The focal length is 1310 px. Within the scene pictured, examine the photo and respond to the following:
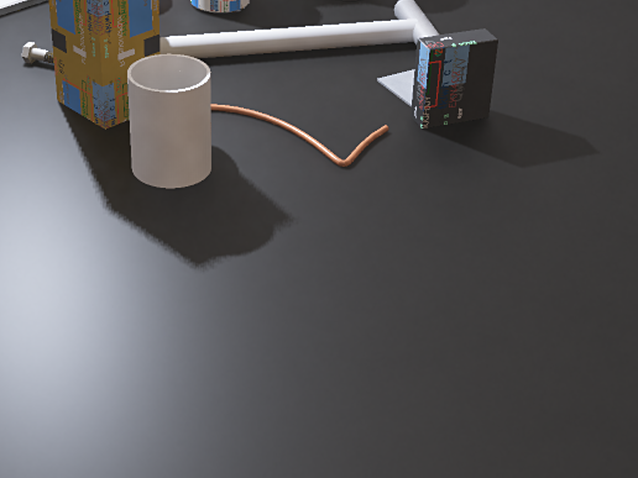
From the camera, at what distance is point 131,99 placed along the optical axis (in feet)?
3.71

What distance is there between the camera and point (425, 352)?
984mm

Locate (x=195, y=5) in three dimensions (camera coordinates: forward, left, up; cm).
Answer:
(146.3, 13.8, 26.1)

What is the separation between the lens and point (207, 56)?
136.2 centimetres

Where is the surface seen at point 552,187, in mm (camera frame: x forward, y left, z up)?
(1187, -213, 47)

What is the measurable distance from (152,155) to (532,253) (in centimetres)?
34.0

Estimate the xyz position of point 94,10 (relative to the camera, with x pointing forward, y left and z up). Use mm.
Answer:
(1175, 201, 205)

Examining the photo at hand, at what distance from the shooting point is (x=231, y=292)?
3.406 ft

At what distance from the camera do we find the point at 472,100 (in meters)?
1.27

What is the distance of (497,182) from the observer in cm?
119.0

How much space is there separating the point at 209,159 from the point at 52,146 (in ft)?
0.50

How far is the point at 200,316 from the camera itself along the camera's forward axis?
101.1 centimetres

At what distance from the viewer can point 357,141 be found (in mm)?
1241

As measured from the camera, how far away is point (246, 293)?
3.404 feet
